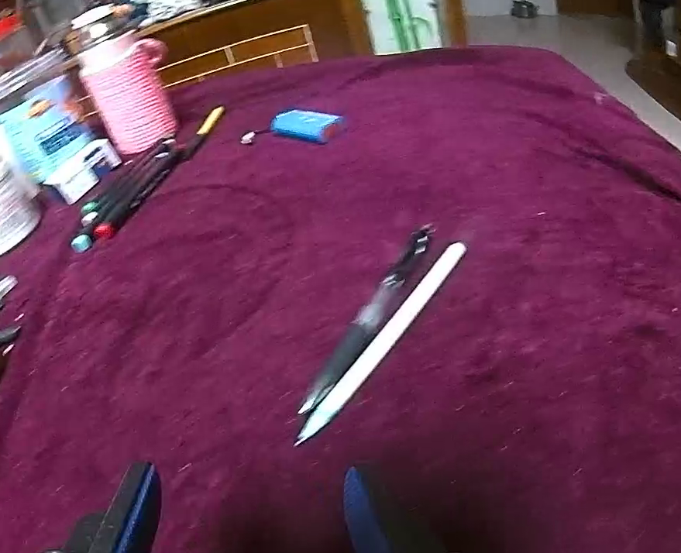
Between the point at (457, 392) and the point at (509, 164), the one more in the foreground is the point at (457, 392).
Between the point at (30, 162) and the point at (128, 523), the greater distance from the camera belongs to the point at (30, 162).
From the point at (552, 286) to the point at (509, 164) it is 0.139 m.
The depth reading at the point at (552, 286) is 0.247 m.
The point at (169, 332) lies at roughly 0.269 m from the camera.
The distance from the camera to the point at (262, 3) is 1.030 m.
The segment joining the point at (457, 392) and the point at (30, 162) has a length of 0.508 m.
